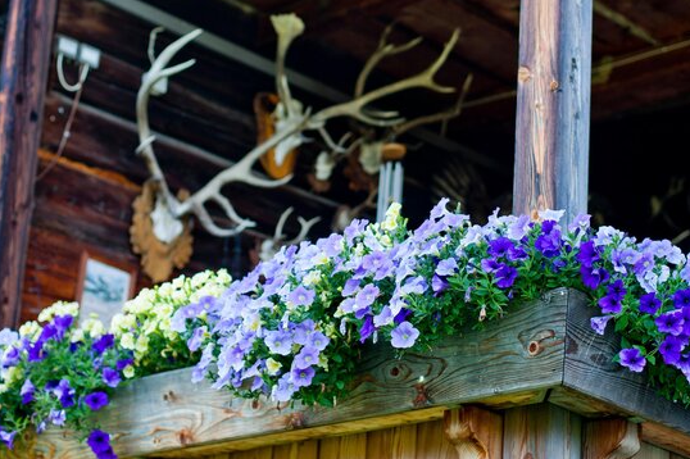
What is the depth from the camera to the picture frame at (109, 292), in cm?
724.2
